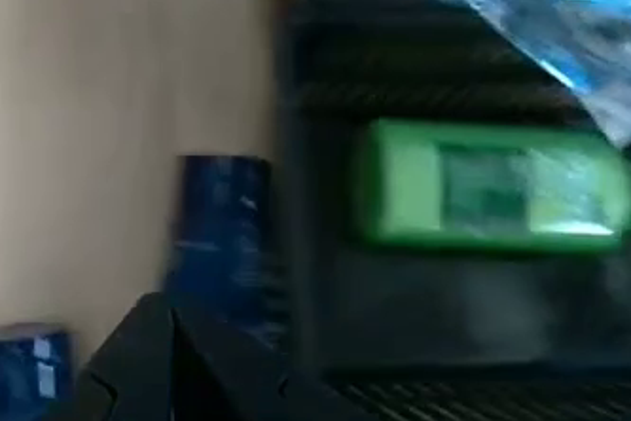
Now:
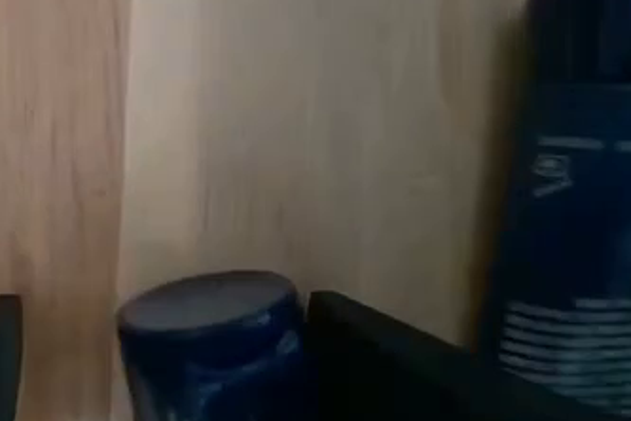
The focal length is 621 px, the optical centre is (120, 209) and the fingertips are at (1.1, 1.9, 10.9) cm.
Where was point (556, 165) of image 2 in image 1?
[179, 256]
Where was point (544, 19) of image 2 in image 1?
[184, 181]
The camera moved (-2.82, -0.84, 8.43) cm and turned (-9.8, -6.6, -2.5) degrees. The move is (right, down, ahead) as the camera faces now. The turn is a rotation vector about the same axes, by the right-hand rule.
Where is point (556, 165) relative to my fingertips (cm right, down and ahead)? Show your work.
Match in image 1: (179, 256)
Lens distortion: small
Corrected for the turn = (179, 256) rotated by (9.8, 6.6, 2.5) degrees = (253, 153)
Disparity in x = 253 - 556 = -303 px
Pixels from centre = 253 - 120 = 133 px
Depth = (focal length * move right - pixels from centre * move ahead) / disparity = (621 * (-2.82) - 133 * 8.43) / (-303) = (-1751.22 - 1121.19) / (-303) = -2872.41 / (-303) = 9.5 cm
Right of the camera = (x - centre x) * depth / focal length = (556 - 120) * 9.5 / 621 = 6.7 cm
Down from the camera = (y - centre y) * depth / focal length = (165 - 209) * 9.5 / 621 = -0.7 cm
Offset = (right, down, depth) - fingertips = (6.7, -0.7, 9.5) - (1.1, 1.9, 10.9) = (5.6, -2.6, -1.4) cm
Would closing now pinch that exact spot? no
